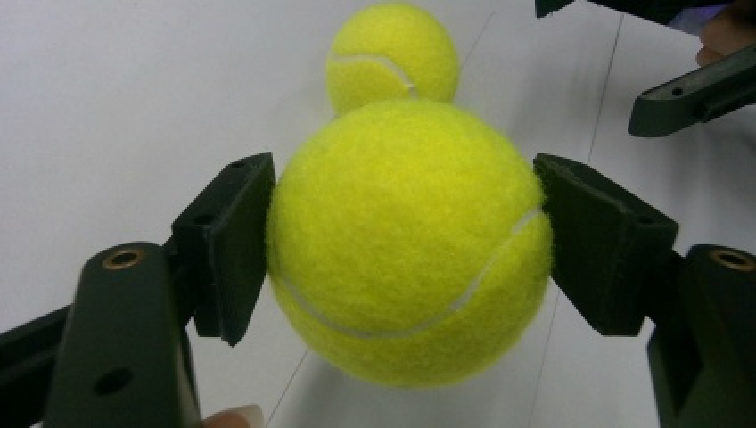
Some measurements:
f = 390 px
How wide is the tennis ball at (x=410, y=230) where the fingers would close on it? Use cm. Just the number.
6.7
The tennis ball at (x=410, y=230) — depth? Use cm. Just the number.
7.8
